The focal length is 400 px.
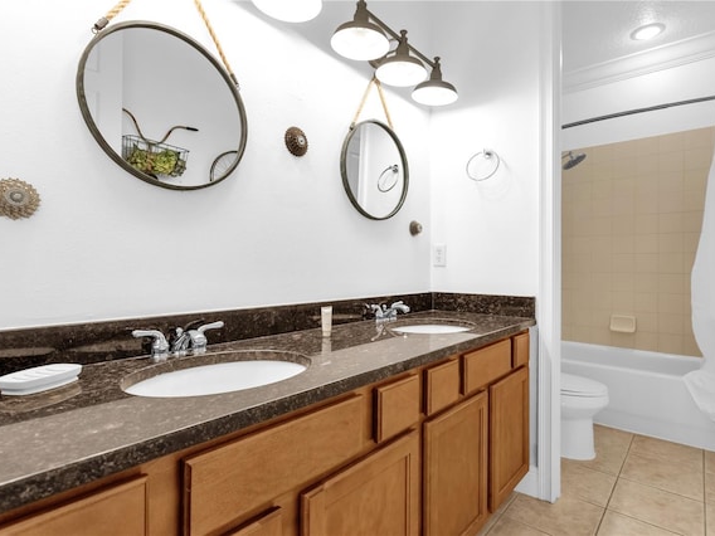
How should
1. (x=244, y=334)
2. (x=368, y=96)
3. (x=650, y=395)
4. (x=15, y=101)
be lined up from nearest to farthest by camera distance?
(x=15, y=101)
(x=244, y=334)
(x=368, y=96)
(x=650, y=395)

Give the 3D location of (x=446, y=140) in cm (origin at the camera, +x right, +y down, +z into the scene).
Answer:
(50, -72, 223)

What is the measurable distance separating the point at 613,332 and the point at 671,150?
139 centimetres

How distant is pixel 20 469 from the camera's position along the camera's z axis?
486 millimetres

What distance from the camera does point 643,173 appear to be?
9.58 ft

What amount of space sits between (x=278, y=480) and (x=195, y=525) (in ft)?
0.54

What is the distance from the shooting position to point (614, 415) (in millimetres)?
2614

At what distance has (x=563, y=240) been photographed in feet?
11.0

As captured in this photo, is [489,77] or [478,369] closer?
[478,369]

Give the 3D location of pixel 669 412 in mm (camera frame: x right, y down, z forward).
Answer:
(1917, 885, 2399)

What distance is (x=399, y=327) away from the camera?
5.58 ft

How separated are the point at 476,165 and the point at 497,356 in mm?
1061

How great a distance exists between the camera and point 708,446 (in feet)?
7.44

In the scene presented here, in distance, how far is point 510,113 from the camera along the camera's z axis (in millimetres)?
1986

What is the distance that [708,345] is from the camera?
224 centimetres

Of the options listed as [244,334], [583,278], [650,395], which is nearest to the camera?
[244,334]

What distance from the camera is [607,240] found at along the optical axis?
3.09 m

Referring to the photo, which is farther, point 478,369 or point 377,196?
point 377,196

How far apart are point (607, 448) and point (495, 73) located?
7.33 feet

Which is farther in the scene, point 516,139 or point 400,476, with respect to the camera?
point 516,139

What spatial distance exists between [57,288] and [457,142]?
1.90 meters

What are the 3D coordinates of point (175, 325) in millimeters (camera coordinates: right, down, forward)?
(-528, 166, 1175)

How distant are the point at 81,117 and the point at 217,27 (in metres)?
0.55
